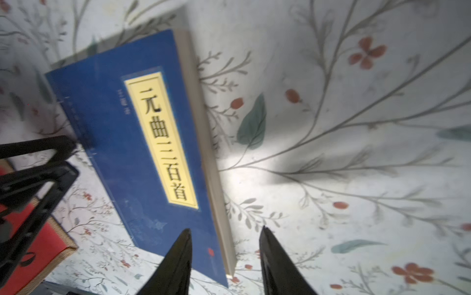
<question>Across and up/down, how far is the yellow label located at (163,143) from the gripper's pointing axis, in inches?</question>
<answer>1.8 inches to the left, then 1.5 inches up</answer>
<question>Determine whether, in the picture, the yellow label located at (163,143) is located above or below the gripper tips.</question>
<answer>above</answer>
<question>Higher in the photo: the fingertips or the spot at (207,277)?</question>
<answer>the fingertips</answer>
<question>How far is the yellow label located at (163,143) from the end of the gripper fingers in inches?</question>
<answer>2.8 inches</answer>
